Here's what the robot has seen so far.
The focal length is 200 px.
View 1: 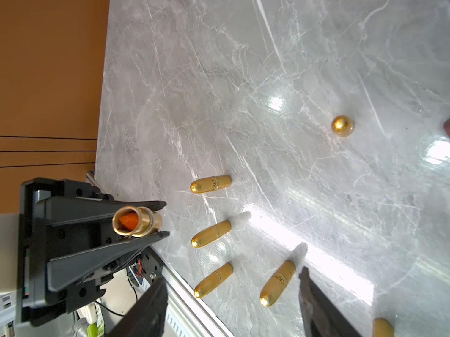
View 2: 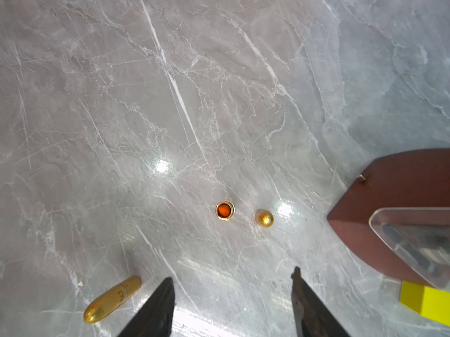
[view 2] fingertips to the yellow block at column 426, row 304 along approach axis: 6.2 cm
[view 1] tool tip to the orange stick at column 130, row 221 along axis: 3.6 cm
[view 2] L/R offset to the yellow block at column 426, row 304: right by 18.9 cm
